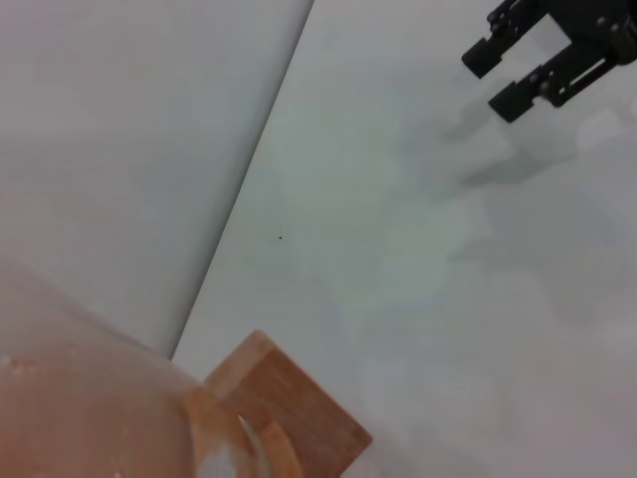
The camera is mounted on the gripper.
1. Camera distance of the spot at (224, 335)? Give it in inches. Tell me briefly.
Close to 17.1in.
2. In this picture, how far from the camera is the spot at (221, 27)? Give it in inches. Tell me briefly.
Its depth is about 20.0in.
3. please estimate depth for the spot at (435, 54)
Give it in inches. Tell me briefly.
Its depth is about 19.8in.
